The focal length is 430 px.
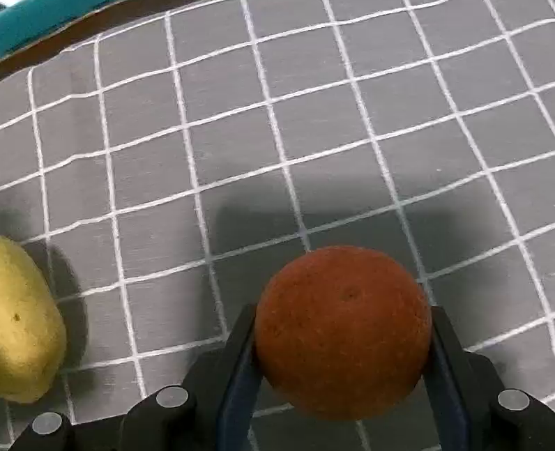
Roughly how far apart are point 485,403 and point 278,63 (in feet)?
0.560

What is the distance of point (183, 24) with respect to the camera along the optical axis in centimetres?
19.9

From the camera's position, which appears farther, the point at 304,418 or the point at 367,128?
the point at 367,128

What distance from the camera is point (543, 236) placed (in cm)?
14.5

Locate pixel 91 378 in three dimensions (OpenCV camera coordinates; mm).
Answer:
(-82, 66, 167)

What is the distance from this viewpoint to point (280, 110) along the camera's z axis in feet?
0.626

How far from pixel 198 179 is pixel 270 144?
0.035 m

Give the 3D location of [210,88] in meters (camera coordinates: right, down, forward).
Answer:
(-0.033, -0.064, 0.196)

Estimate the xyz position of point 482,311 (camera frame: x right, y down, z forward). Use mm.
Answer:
(76, 33, 146)

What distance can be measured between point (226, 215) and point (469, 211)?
3.95 inches

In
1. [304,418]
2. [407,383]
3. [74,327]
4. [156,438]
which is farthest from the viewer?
[74,327]

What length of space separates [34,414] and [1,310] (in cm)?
6.3

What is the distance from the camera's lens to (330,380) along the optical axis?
0.088 meters

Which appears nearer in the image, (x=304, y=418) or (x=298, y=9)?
(x=304, y=418)

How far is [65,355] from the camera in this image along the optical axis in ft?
0.563

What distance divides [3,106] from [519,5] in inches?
10.99

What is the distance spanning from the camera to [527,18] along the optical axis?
0.171 m

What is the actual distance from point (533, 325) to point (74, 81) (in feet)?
0.778

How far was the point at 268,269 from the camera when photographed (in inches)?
6.79

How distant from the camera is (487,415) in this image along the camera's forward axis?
0.068m

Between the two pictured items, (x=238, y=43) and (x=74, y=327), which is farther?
(x=238, y=43)

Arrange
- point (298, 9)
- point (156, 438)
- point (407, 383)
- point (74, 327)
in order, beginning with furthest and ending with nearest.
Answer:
1. point (298, 9)
2. point (74, 327)
3. point (407, 383)
4. point (156, 438)

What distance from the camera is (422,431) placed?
0.451ft
